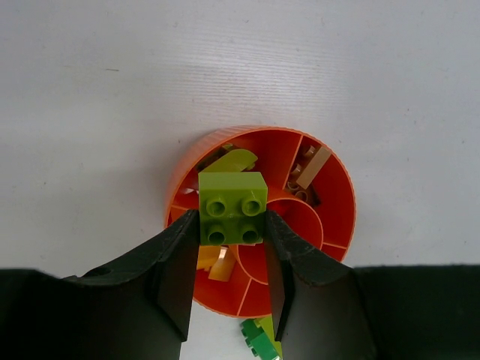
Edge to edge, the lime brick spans 3 centimeters.
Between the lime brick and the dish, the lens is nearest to the lime brick.
